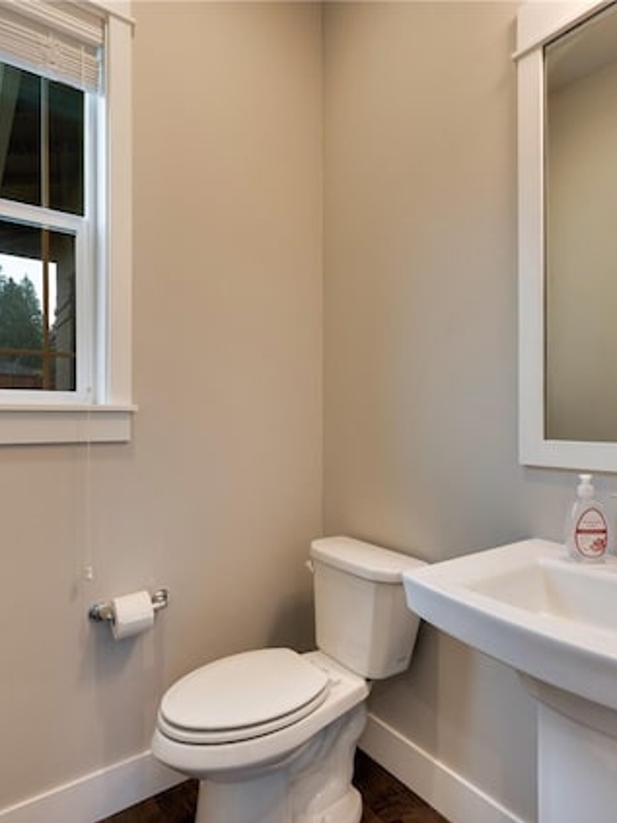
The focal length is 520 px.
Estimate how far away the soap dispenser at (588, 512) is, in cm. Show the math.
Edge pixels: (591, 474), (586, 561)
Real span ≈ 18.1 cm
Apparent span = sqrt((591 - 586)^2 + (561 - 474)^2) = 87 px
Depth = focal length * real span / apparent span = 520 * 18.1 / 87 = 108.2 cm
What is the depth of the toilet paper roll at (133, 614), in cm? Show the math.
Edge pixels: (133, 592), (133, 635)
Real span ≈ 11.7 cm
Apparent span = 635 - 592 = 43 px
Depth = focal length * real span / apparent span = 520 * 11.7 / 43 = 141.5 cm
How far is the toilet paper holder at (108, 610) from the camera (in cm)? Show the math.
Edge pixels: (87, 616), (168, 598)
Real span ≈ 22.8 cm
Apparent span = sqrt((168 - 87)^2 + (616 - 598)^2) = 83 px
Depth = focal length * real span / apparent span = 520 * 22.8 / 83 = 142.8 cm
